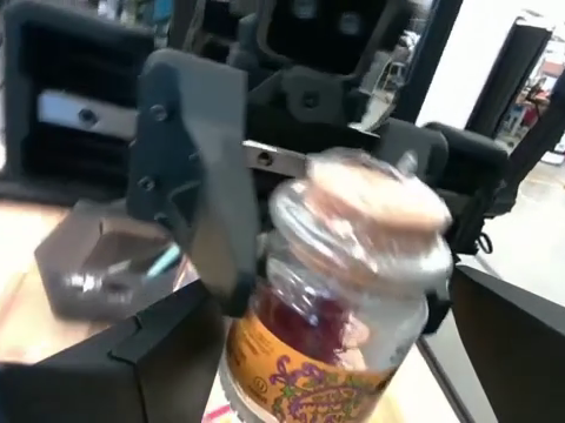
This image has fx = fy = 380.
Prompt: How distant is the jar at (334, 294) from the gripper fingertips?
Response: 3.1 cm.

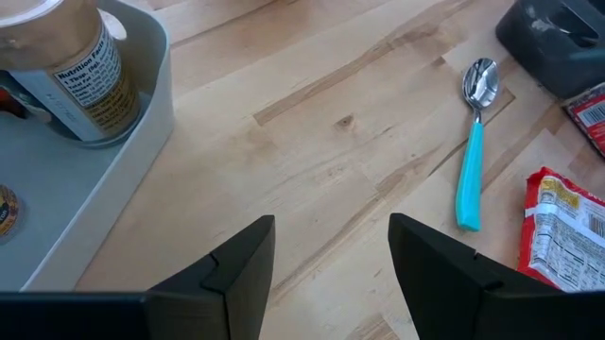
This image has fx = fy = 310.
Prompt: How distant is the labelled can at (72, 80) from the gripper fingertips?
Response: 14.5 cm.

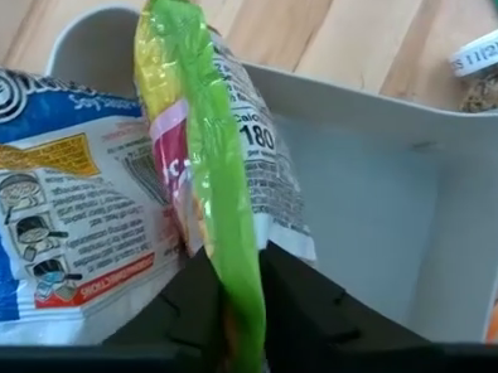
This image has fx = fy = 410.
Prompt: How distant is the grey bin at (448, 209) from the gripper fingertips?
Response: 16.1 cm.

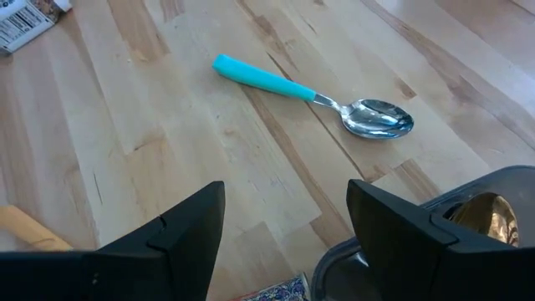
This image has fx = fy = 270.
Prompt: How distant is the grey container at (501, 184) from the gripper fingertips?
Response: 11.4 cm.

